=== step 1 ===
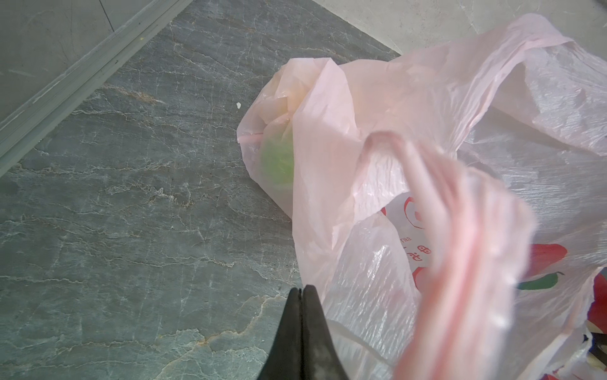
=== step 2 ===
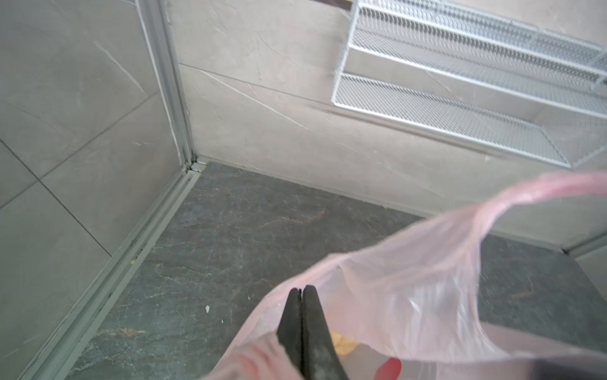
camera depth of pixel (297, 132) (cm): 52.9
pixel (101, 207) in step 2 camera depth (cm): 39.5
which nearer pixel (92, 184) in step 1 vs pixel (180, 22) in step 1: pixel (92, 184) in step 1
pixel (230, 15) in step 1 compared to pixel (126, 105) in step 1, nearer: pixel (126, 105) in step 1
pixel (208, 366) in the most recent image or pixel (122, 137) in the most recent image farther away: pixel (122, 137) in the most recent image
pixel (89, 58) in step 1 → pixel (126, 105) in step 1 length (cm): 14.5
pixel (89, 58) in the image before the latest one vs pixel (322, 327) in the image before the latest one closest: pixel (322, 327) in the image before the latest one
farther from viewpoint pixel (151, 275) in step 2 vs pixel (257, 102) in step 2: pixel (257, 102) in step 2
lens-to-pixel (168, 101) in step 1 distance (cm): 27.9
